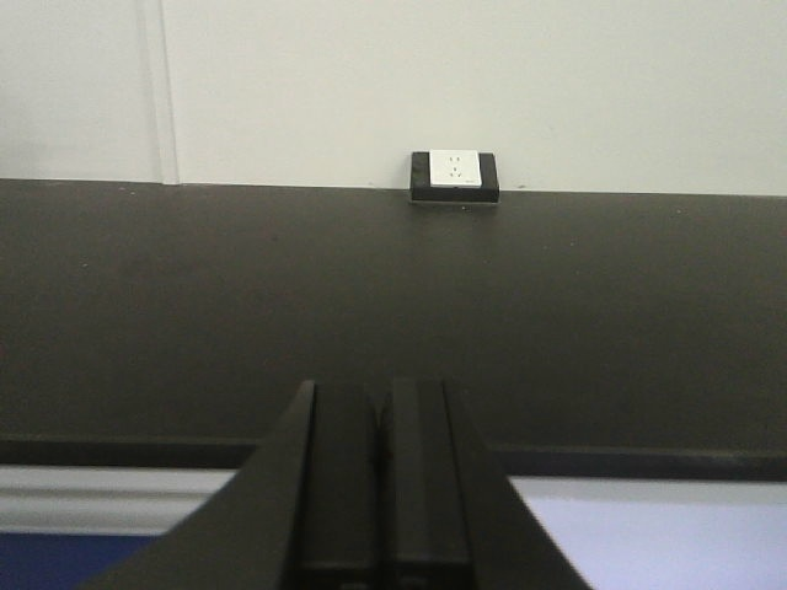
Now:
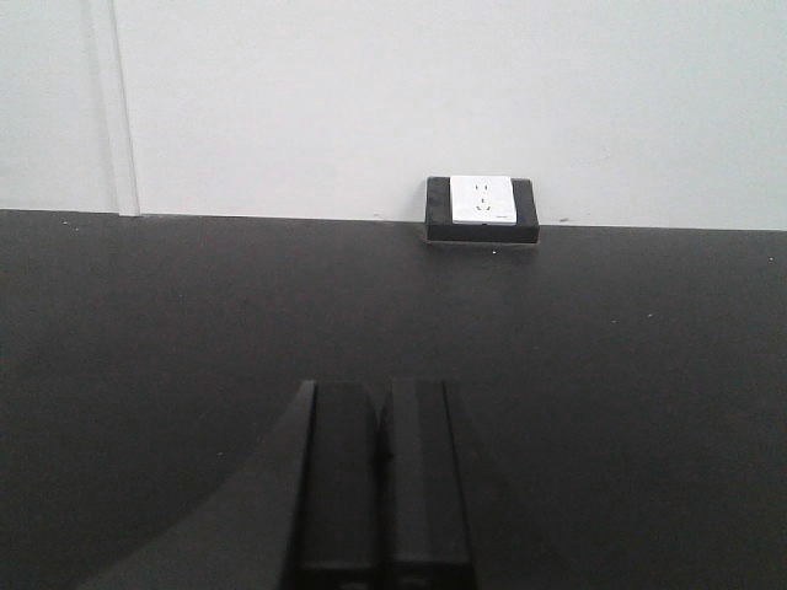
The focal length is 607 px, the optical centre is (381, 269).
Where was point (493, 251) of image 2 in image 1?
[464, 208]
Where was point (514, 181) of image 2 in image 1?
[480, 154]
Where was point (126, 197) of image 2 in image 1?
[168, 169]
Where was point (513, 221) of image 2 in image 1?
[479, 185]
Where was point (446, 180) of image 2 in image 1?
[427, 153]
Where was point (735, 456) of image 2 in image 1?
[606, 313]
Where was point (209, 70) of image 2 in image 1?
[237, 66]
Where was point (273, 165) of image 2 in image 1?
[287, 142]
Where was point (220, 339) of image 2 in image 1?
[260, 257]
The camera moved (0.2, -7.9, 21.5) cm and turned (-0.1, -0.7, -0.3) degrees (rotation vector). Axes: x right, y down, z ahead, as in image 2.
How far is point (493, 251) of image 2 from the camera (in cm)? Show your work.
Same point in image 1: (464, 208)
Lens distortion: small
With the camera's turn undone = (464, 208) rotated by (0.1, 0.7, 0.3) degrees = (472, 207)
Disparity in y = 207 − 251 = -44 px
Pixels from centre = 207 − 269 = -62 px
Depth = (focal length × move down − pixels from centre × move ahead) / disparity = (607 × (-7.9) − (-62) × 21.5) / (-44) = (-4795.3 − (-1333)) / (-44) = -3462.3 / (-44) = 78.7 cm
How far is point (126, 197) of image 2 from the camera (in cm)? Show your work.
Same point in image 1: (168, 169)
Lens distortion: small
With the camera's turn undone = (168, 169) rotated by (0.1, 0.7, 0.3) degrees = (177, 167)
Disparity in x = 177 − 126 = 51 px
Pixels from centre = 177 − 381 = -204 px
Depth = (focal length × move right − pixels from centre × move ahead) / disparity = (607 × 0.2 − (-204) × 21.5) / 51 = (121.4 − (-4386)) / 51 = 4507.4 / 51 = 88.4 cm
